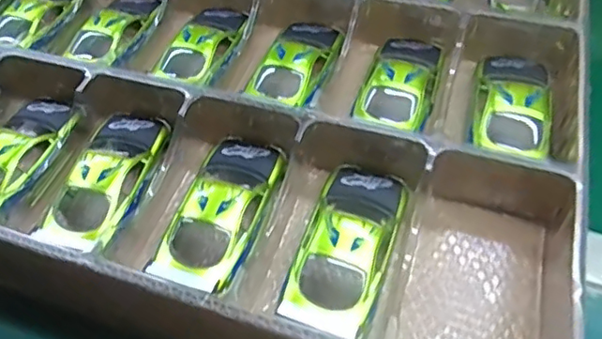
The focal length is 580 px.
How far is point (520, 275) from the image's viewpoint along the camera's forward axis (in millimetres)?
360

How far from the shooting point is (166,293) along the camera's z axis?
0.953 ft

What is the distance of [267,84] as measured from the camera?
444 millimetres

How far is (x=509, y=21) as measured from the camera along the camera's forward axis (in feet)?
1.525

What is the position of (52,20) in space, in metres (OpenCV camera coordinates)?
(-0.220, -0.132, 0.491)

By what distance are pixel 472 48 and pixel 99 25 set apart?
0.297 meters

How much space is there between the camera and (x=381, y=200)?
1.211 ft

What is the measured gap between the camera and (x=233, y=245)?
0.335 m

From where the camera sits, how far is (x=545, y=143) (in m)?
0.398

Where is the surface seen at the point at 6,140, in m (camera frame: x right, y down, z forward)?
(-0.202, -0.020, 0.374)

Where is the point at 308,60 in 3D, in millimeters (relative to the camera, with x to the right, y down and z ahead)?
(4, -81, 442)

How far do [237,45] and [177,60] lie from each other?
0.050 metres

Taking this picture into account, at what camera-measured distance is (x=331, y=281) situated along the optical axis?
35.5 centimetres

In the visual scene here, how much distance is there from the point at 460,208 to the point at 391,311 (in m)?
0.090

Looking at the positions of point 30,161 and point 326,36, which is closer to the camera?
point 30,161

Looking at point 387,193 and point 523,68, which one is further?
point 523,68

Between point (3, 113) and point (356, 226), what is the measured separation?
29.0 centimetres

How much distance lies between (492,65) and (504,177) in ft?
0.383

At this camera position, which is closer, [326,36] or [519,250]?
[519,250]

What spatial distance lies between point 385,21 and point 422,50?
0.144 feet

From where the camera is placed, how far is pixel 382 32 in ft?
1.627
